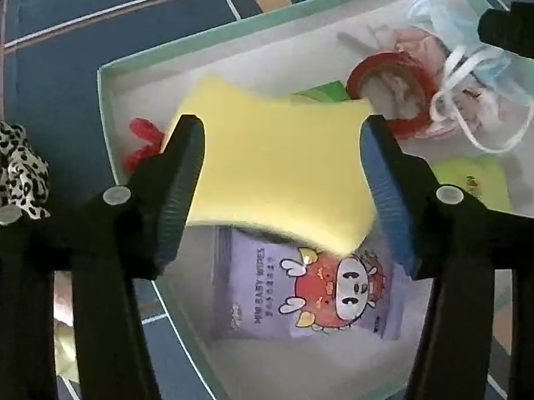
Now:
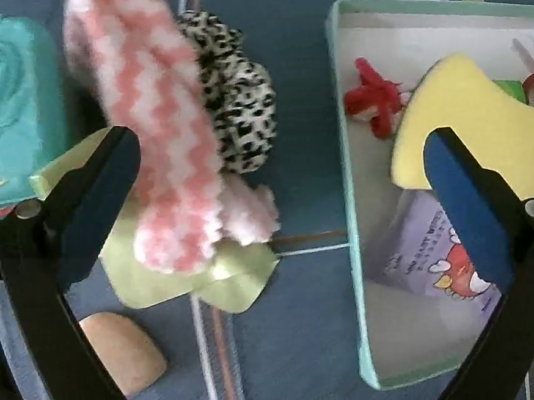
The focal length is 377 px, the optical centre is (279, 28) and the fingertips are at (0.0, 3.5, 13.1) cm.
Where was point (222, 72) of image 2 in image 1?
[7, 169]
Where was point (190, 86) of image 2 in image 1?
out of view
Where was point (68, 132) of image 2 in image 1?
out of view
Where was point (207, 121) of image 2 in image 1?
out of view
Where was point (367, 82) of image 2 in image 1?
[145, 143]
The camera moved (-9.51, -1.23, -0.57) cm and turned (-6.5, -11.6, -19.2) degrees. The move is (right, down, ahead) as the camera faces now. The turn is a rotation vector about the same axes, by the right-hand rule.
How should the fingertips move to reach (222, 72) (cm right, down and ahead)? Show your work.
Match in image 1: (7, 169)
Lens distortion: too large to triangulate
Depth by eye ≈ 19.1 cm
Right of the camera = (x - centre x) · depth / focal length = (222 - 279) · 19.1 / 377 = -2.9 cm
Down from the camera = (y - centre y) · depth / focal length = (72 - 28) · 19.1 / 377 = 2.2 cm
From the fingertips = (right, down, depth) - fingertips = (-2.9, 2.2, 19.1) - (0.0, 3.5, 13.1) = (-2.9, -1.3, 6.0) cm
Between the fingers? no
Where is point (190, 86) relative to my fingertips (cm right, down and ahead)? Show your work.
Match in image 1: out of view, so can't triangulate
Depth by eye ≈ 17.3 cm
Right of the camera = (x - centre x) · depth / focal length = (190 - 279) · 17.3 / 377 = -4.1 cm
Down from the camera = (y - centre y) · depth / focal length = (86 - 28) · 17.3 / 377 = 2.7 cm
From the fingertips = (right, down, depth) - fingertips = (-4.1, 2.7, 17.3) - (0.0, 3.5, 13.1) = (-4.1, -0.8, 4.2) cm
Between the fingers? no
